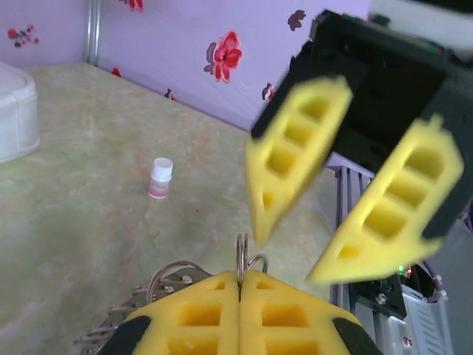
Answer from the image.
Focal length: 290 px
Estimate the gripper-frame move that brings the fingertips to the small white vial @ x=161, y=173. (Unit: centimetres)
Go 10.4 centimetres to the left, 10.8 centimetres down and 26.3 centimetres forward.
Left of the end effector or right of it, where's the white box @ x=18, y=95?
That's left.
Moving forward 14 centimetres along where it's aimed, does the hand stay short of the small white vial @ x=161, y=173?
Yep.
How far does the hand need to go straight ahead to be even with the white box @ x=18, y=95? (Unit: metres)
0.273 metres from the fingertips.
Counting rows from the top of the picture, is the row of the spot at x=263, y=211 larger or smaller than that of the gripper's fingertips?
The row number is smaller for the spot at x=263, y=211.
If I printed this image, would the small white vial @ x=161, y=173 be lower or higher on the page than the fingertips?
The small white vial @ x=161, y=173 is higher in the image.
